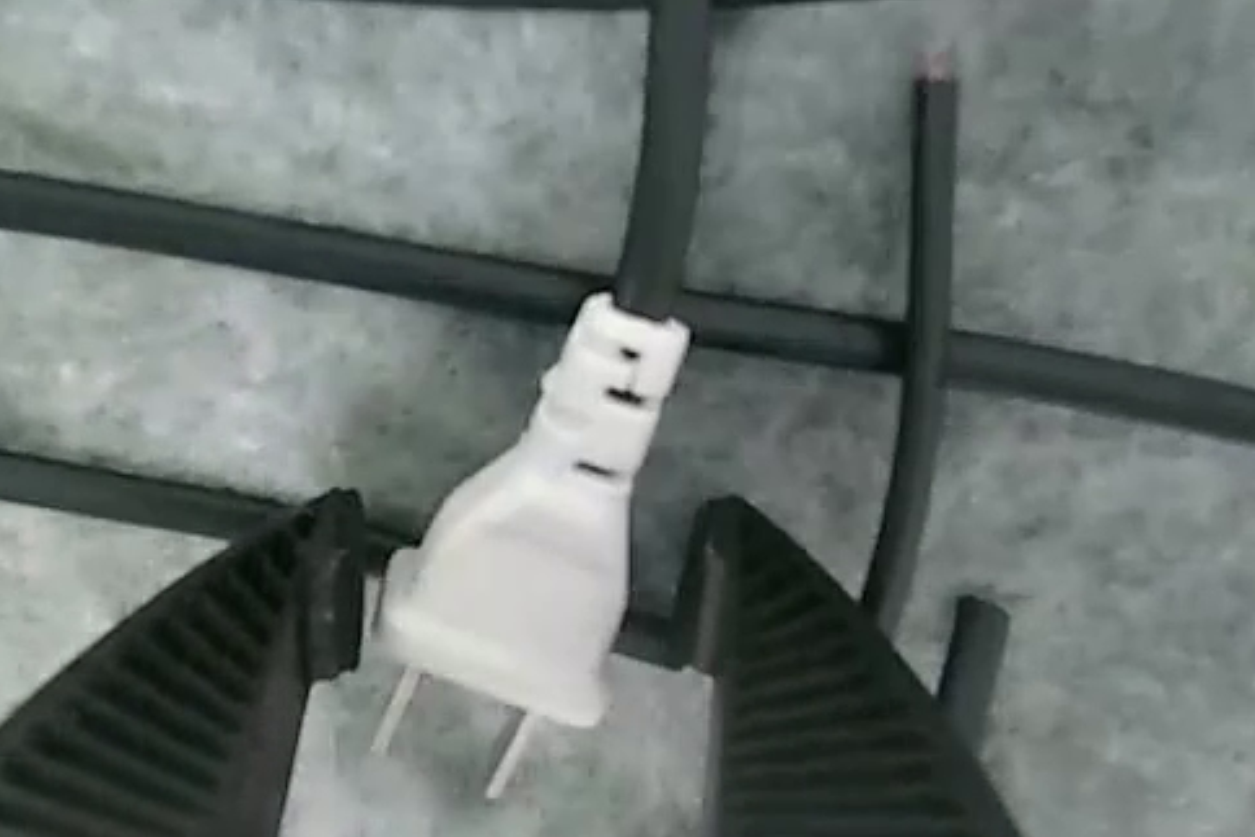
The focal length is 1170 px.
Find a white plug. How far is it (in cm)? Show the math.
Location: (504, 607)
Edge pixels: (433, 519), (628, 563)
Span in the image = sqrt((628 - 433)^2 + (563 - 519)^2) = 200 px
Real span: about 1.8 cm
Depth = focal length * real span / span in the image = 1170 * 1.8 / 200 = 10.5 cm
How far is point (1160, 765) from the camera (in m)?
0.13
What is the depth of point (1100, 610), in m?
0.12
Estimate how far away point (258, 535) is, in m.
0.11
